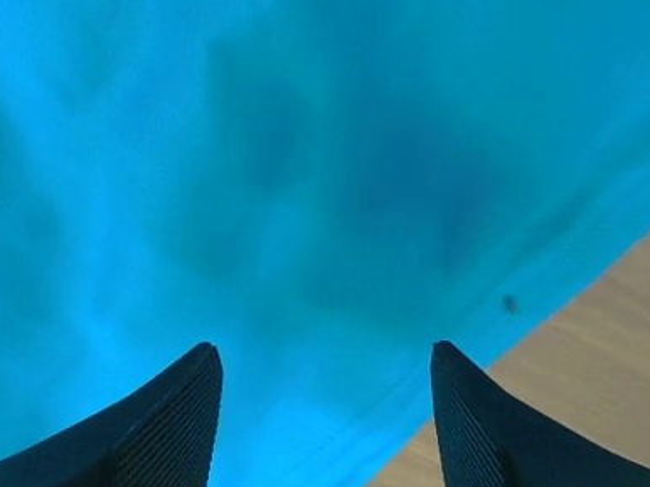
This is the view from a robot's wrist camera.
How far does pixel 122,241 lie from the point of view of this shot? (Unit: m)
=> 0.174 metres
Estimate the true distance between pixel 630,69 and pixel 120,470. (Unit: m)
=> 0.121 metres
how far away is pixel 120,470 from the camera in this shot
(Unit: m)
=> 0.084 metres
Less than 0.2 metres from the camera: is that where pixel 628,9 is?
=> yes
Measure the straight-line distance from pixel 167,312 to pixel 428,476. (Unit: m)
=> 0.103 metres
Given pixel 403,103 and pixel 167,312, return the one farther from the camera.
=> pixel 167,312
Looking from the camera, how much further away is pixel 428,476 than pixel 630,69? (Unit: m)
=> 0.084 metres
